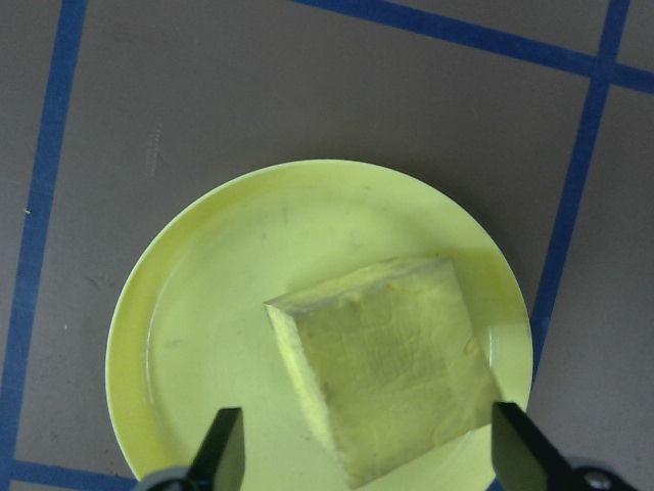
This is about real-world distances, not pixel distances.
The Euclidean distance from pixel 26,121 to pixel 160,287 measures 9 cm.
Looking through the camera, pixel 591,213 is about 23 cm away.
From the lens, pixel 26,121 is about 20 cm away.
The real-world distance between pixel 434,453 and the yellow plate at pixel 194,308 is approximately 13 cm.
